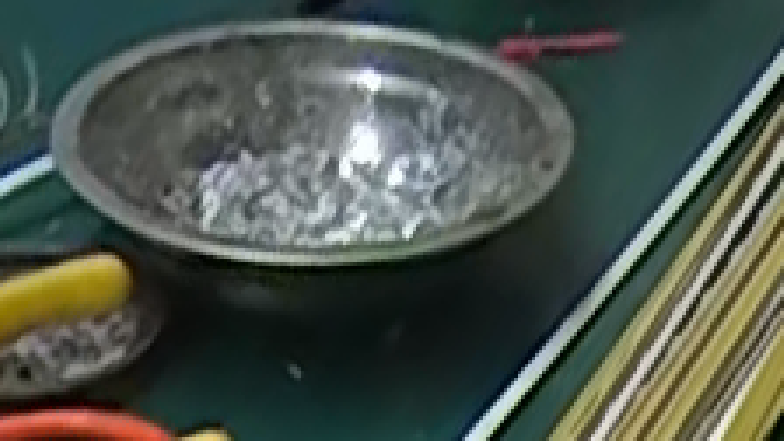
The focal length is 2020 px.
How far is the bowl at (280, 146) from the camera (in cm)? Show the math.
Opposite edges: (51, 146), (576, 146)
Actual size ≈ 14.1 cm
Size in the image = 576 − 51 = 525 px
Distance from the camera = focal length × actual size ÷ size in the image = 2020 × 14.1 ÷ 525 = 54.3 cm
